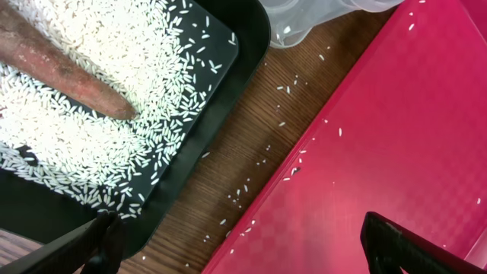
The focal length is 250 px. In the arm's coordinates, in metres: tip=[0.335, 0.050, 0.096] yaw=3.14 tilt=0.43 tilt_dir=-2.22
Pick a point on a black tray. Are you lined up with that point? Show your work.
Black tray: at (41, 214)
Spot straight below the gripper: (206, 164)
Offset right in the picture ≈ -0.107 m
Offset up in the picture ≈ -0.021 m
Picture right, in the arm's axes = (cos(yaw), sin(yaw)) = (cos(3.14), sin(3.14)) = (-1.000, 0.002)
Picture up, in the arm's axes = (-sin(yaw), cos(yaw)) = (-0.002, -1.000)
Move = offset right · picture right + offset up · picture up = -0.107 · (-1.000, 0.002) + (-0.021) · (-0.002, -1.000) = (0.107, 0.021) m
New position = tip + move = (0.335, 0.050) + (0.107, 0.021) = (0.442, 0.071) m
Distance to move = √(0.107² + 0.021²) = 0.109 m
Lined up (within 0.02 m)? 0.109 ≥ 0.02, so no
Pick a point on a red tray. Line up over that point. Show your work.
Red tray: at (401, 168)
Spot straight below the gripper: (206, 164)
Offset right in the picture ≈ 0.198 m
Offset up in the picture ≈ -0.014 m
Picture right, in the arm's axes = (cos(yaw), sin(yaw)) = (cos(3.14), sin(3.14)) = (-1.000, 0.002)
Picture up, in the arm's axes = (-sin(yaw), cos(yaw)) = (-0.002, -1.000)
Move = offset right · picture right + offset up · picture up = 0.198 · (-1.000, 0.002) + (-0.014) · (-0.002, -1.000) = (-0.198, 0.014) m
New position = tip + move = (0.335, 0.050) + (-0.198, 0.014) = (0.137, 0.064) m
Distance to move = √((-0.198)² + 0.014²) = 0.198 m
Lined up to begin with (within 0.02 m)? 0.198 ≥ 0.02, so no
